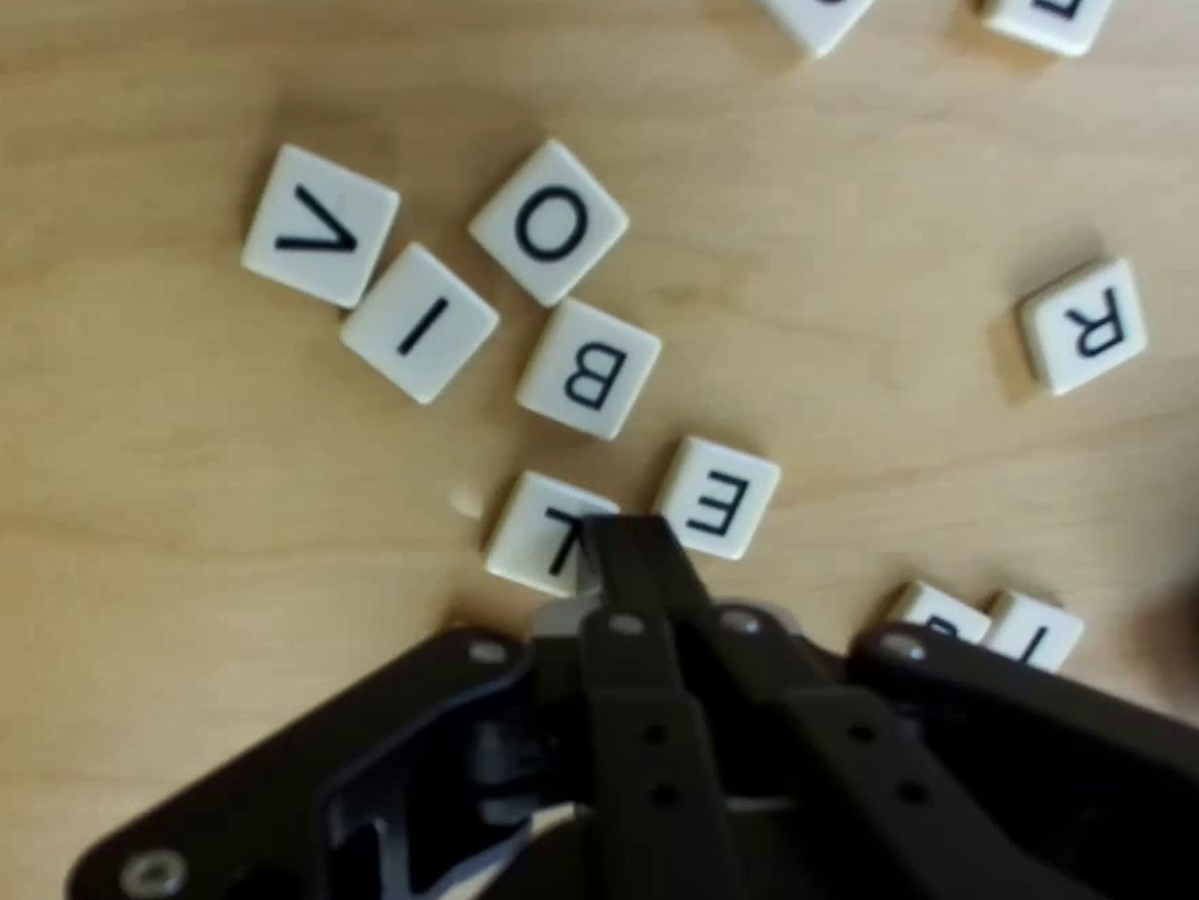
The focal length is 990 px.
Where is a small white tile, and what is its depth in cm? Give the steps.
Position in the image: (550, 221)
Edges: (505, 269), (595, 179)
Size in pixels = √((595 − 505)² + (269 − 179)²) = 127 px
True size ≈ 1.9 cm
Distance from the camera = focal length × true size / size in pixels = 990 × 1.9 / 127 = 14.8 cm
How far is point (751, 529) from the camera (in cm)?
17.4
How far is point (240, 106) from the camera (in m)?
0.141
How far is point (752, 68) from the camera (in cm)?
15.2
